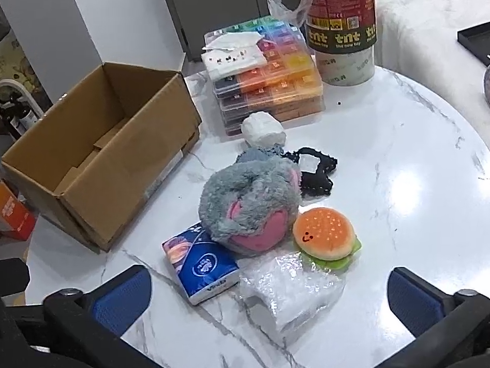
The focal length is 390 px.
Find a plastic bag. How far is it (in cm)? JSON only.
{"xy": [280, 279], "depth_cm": 29.6}
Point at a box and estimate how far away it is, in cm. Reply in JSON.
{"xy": [93, 200], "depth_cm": 35.2}
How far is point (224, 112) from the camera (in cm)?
46.2
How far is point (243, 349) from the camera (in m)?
0.298
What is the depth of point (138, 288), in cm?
12.2
